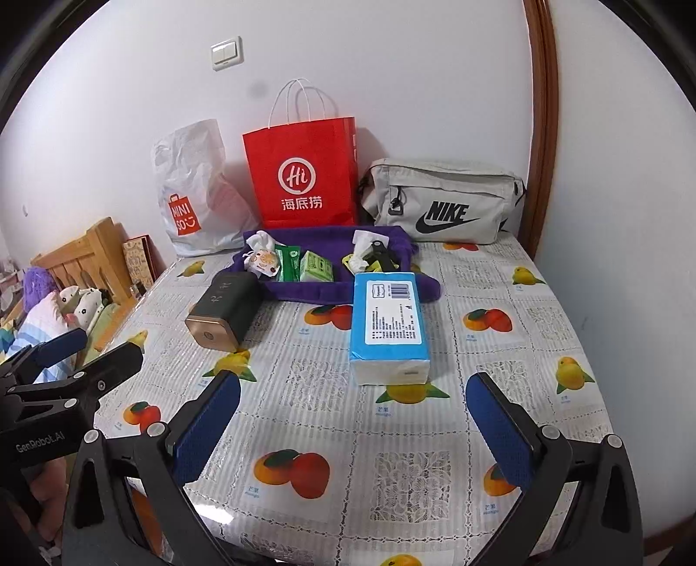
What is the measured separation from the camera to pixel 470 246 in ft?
1.842

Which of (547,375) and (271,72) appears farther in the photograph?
(271,72)

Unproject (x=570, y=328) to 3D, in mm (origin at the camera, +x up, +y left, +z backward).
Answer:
(-56, -374, -347)

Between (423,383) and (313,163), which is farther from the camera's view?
(313,163)

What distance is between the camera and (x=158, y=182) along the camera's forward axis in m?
0.465

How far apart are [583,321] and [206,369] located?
2.491ft

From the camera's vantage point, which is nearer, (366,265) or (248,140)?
(366,265)

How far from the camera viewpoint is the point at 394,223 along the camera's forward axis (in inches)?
22.26

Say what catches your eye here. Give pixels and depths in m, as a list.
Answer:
- purple cloth tray [322, 291]: 0.426 m
- fruit-print tablecloth [339, 436]: 0.267 m
- dark green tin [226, 308]: 0.352 m
- blue tissue pack [390, 320]: 0.320 m

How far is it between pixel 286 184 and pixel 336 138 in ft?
0.502

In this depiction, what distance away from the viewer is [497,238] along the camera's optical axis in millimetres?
591

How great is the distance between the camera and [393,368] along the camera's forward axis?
0.289m

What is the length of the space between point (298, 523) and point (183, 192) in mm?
625

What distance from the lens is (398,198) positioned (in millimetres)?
543

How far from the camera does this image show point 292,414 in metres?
0.289

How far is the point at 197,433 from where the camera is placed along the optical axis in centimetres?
6.9

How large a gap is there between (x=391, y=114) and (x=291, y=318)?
0.521m

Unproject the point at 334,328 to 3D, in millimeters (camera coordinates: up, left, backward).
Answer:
(-49, 28, -398)
